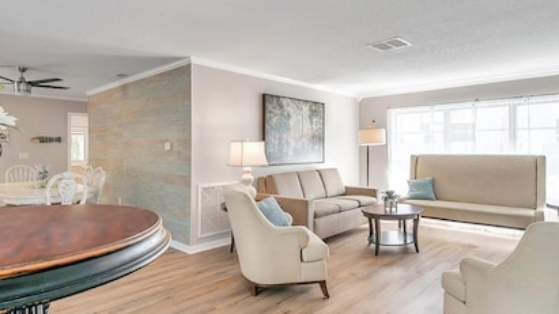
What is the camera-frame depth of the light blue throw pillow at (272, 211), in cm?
325.4
